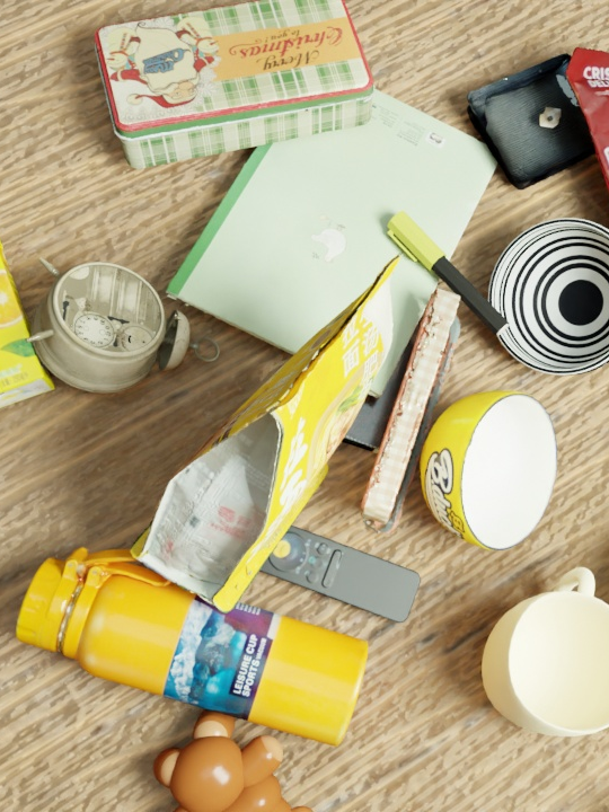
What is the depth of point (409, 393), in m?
0.762
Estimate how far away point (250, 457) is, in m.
0.626
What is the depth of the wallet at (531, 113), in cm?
87.4
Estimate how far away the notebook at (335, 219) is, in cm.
82.4
